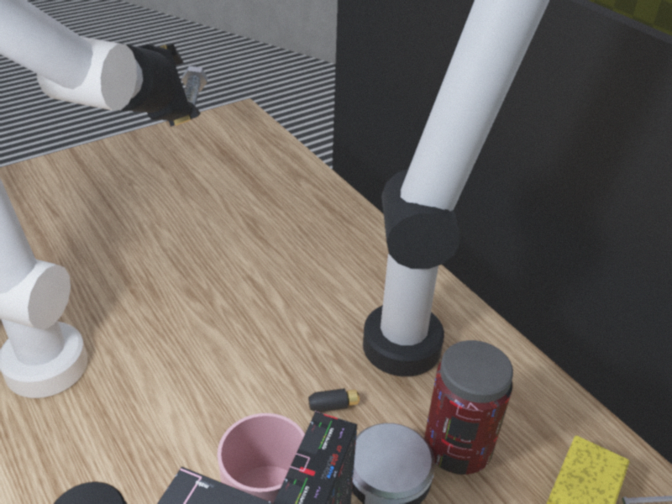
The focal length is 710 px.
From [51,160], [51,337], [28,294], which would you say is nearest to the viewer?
[28,294]

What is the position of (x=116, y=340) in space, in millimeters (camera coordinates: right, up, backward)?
(-260, -105, -834)

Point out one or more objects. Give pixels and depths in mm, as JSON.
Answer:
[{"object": "bolt", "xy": [194, 83], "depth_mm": 983}, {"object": "can", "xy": [392, 465], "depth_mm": 677}]

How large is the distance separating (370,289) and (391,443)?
26.1 cm

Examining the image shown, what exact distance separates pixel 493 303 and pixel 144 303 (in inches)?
24.01

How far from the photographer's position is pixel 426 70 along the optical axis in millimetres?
1151

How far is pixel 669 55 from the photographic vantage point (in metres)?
0.786

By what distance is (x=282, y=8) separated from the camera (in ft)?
10.754

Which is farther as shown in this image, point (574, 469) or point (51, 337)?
point (51, 337)

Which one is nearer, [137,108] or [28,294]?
[28,294]

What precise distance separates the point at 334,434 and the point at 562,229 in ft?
1.985

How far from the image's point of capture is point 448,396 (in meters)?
0.646

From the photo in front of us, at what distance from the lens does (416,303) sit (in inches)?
29.66

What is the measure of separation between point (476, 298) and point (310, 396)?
0.898 ft

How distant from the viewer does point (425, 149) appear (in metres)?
0.646

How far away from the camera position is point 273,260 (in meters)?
0.952

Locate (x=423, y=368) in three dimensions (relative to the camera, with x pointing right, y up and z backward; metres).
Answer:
(0.099, -0.132, -0.799)

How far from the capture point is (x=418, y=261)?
0.699 meters
